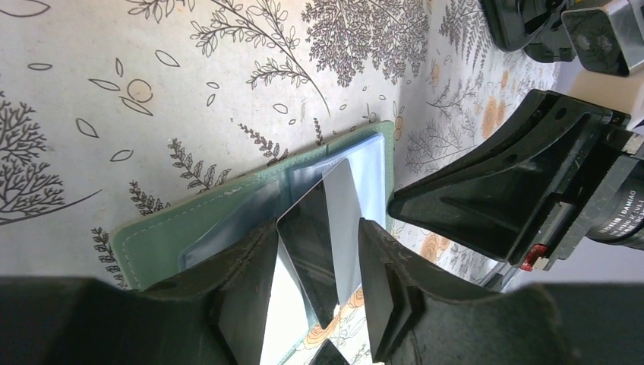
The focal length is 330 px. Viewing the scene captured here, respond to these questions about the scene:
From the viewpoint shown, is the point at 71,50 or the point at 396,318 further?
the point at 71,50

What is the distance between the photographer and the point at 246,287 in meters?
0.083

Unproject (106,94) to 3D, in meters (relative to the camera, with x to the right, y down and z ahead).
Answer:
(-0.066, -0.028, 0.098)

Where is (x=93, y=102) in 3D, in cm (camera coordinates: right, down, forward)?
(-6.8, -2.5, 9.6)

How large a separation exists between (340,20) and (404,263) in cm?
12.8

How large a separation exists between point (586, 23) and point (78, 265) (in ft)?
0.857

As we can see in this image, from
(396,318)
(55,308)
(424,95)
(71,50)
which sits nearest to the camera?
(55,308)

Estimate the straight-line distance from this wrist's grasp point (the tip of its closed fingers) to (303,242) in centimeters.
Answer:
1.8

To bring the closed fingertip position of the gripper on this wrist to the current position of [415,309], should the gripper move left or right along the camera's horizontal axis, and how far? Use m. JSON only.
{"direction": "right", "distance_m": 0.018}

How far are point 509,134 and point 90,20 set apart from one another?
0.707 feet

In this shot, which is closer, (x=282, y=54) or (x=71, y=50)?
(x=71, y=50)

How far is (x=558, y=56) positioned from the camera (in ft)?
1.273

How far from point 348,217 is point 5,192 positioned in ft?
0.460

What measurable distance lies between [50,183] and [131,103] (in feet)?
0.106

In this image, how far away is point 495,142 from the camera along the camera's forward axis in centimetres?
21.0

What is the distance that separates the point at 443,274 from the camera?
84 millimetres

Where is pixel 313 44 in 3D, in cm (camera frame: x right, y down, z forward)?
(-0.5, -6.7, 15.4)

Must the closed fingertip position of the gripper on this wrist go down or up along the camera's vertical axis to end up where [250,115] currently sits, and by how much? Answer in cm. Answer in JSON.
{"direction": "up", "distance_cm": 4.8}

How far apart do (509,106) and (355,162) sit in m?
0.328

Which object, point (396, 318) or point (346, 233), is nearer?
point (396, 318)

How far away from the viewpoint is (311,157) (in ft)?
0.546

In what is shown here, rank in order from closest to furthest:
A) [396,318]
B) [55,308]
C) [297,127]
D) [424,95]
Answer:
[55,308] → [396,318] → [297,127] → [424,95]

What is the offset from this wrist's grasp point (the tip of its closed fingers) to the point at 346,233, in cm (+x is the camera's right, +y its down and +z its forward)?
(1.5, 0.8, 3.7)

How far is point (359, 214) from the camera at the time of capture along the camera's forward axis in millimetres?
193

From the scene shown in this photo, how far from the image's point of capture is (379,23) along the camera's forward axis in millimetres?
186

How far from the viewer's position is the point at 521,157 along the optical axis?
0.184 m

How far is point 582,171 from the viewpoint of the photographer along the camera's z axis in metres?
0.178
